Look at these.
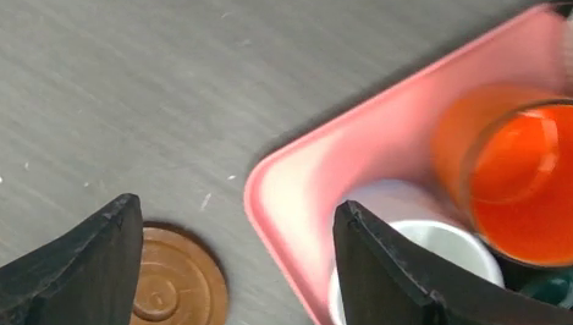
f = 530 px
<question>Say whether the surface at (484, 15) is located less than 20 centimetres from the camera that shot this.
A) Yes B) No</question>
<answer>B</answer>
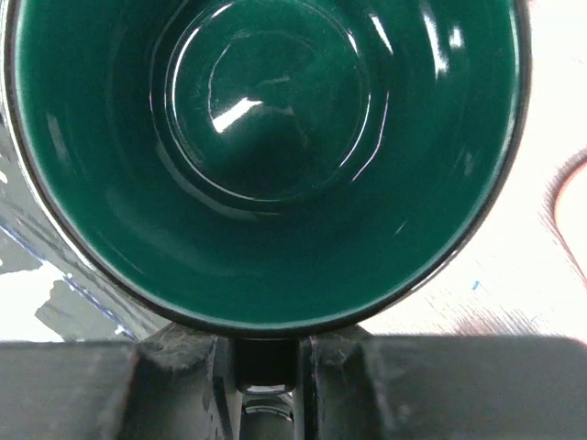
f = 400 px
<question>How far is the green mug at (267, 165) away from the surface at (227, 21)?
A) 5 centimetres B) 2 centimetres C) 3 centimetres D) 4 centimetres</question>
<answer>A</answer>
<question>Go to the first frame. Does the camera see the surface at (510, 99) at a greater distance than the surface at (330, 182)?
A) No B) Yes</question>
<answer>A</answer>
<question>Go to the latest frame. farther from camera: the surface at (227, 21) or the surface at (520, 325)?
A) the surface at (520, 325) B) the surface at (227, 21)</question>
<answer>A</answer>
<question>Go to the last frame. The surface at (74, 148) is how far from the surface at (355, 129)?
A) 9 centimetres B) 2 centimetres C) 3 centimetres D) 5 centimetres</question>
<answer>A</answer>
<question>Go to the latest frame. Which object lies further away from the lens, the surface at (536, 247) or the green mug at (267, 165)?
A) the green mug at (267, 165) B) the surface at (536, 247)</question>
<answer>B</answer>
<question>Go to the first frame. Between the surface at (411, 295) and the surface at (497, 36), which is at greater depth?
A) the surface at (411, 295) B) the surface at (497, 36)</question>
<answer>B</answer>
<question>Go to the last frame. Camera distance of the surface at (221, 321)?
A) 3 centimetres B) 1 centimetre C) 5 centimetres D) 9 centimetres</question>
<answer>D</answer>
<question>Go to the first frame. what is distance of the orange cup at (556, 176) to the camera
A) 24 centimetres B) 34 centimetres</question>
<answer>B</answer>
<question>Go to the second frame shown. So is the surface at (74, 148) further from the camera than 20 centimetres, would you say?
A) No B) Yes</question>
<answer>A</answer>
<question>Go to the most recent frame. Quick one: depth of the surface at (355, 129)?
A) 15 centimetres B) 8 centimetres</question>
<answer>A</answer>
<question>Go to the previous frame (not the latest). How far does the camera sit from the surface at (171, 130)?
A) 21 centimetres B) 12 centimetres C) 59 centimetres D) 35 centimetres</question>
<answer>D</answer>
